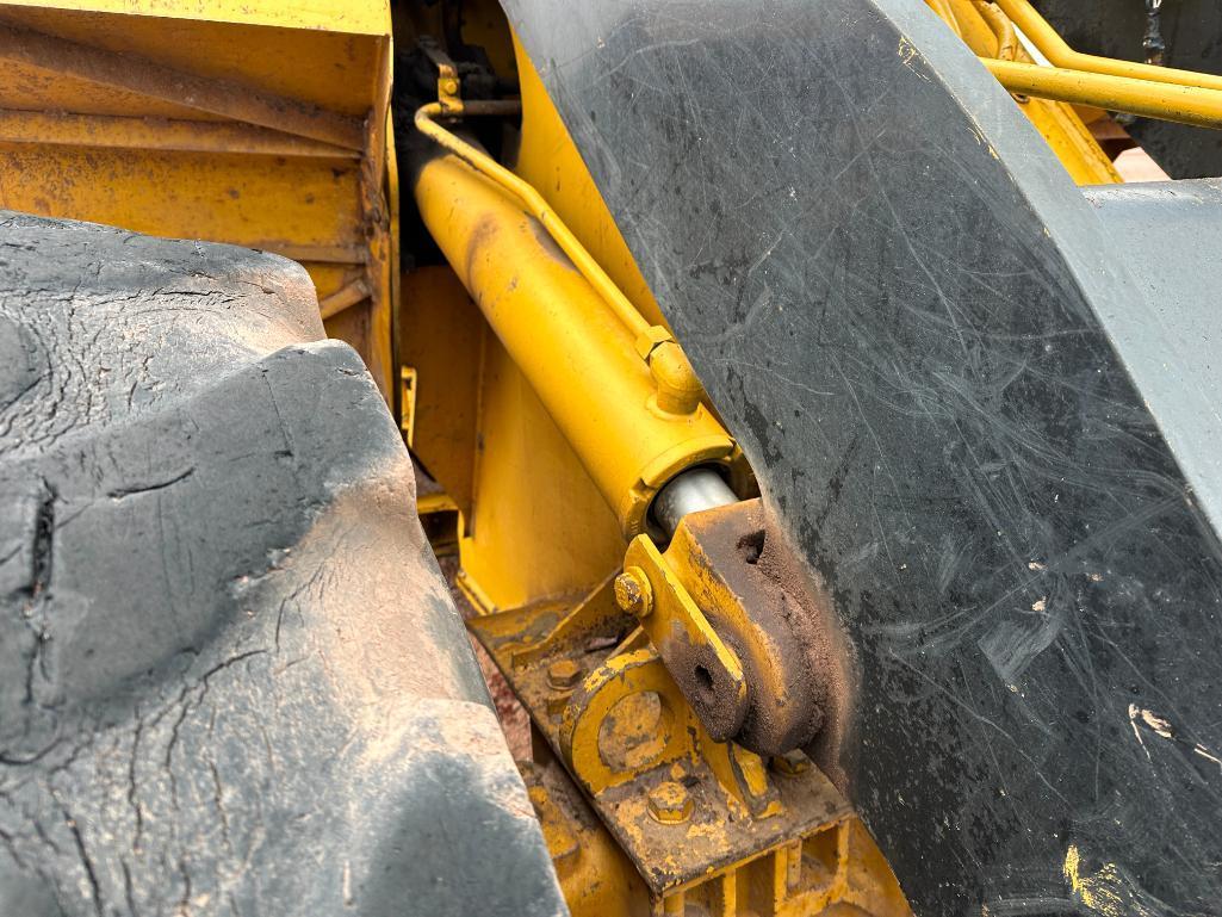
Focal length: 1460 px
> How wide do my fingers need to spread to hold the yellow hydraulic cylinder in metres? Roughly is fine. Answer in a sentence.
To fit around the yellow hydraulic cylinder, the fingers should spread 0.1m.
> From this vantage point, how far off is the yellow hydraulic cylinder in metres? Roughly is fine. Answer in a sentence.
The distance between the lens and the yellow hydraulic cylinder is 1.2m.
> For a 0.04m opening, is the yellow hydraulic line @ (531, 203) narrow enough? Write 1 for yes and 0 for no.
1
> Measure the yellow hydraulic line @ (531, 203) to the rusty steel bracket @ (650, 745), straight line. Give it in metres. Roughly is fine. Answer in a sentence.
The distance separating the yellow hydraulic line @ (531, 203) and the rusty steel bracket @ (650, 745) is roughly 0.5m.
